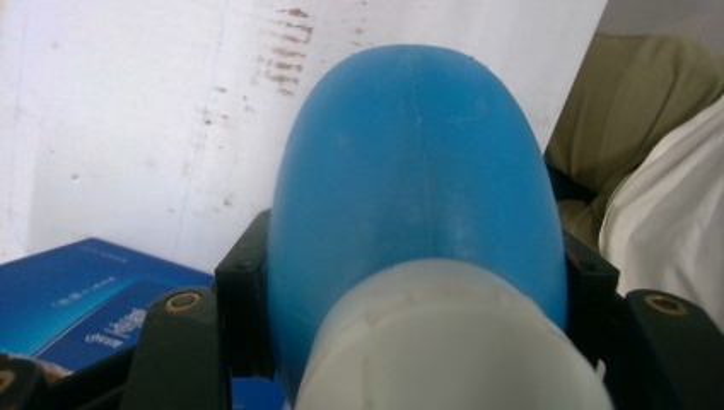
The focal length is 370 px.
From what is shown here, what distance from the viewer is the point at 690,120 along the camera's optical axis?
0.37 metres

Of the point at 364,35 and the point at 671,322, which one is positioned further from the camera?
the point at 364,35

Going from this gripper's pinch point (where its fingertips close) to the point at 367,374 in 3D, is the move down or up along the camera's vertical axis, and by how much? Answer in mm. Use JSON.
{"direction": "down", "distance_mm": 17}

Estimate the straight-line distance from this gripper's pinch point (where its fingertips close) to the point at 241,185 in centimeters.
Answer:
26.5

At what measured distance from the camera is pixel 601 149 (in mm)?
425

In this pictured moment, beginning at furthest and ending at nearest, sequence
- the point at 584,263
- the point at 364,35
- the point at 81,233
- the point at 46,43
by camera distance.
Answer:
the point at 81,233
the point at 46,43
the point at 364,35
the point at 584,263

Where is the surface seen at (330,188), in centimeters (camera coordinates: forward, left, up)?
(8.0, 0.7, 0.4)

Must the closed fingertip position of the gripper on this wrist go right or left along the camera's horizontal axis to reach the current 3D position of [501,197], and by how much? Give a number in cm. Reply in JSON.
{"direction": "right", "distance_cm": 2.0}

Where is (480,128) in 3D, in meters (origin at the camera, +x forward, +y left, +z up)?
(0.084, -0.027, 0.017)

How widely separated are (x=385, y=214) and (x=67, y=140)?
405 mm

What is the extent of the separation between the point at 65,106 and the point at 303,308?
39.7 centimetres

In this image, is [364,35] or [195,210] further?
[195,210]

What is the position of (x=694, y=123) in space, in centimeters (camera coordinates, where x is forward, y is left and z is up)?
(36.9, -33.2, 8.2)

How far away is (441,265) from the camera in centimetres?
6.8

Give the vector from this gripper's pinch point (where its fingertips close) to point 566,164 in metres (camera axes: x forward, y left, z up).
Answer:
(0.349, -0.246, 0.059)

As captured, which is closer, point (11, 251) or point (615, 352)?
point (615, 352)

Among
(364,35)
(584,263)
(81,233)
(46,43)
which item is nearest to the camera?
(584,263)

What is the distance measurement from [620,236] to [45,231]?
1.974 ft

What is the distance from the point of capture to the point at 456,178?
0.08m

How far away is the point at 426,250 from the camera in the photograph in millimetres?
73

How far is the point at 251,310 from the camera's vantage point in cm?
7.9

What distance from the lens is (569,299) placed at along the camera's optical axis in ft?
0.27

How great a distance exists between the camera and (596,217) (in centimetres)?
44.6

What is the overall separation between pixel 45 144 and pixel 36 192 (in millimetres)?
50

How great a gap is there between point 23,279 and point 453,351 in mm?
349

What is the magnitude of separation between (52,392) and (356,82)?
0.272 feet

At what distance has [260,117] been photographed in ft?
1.09
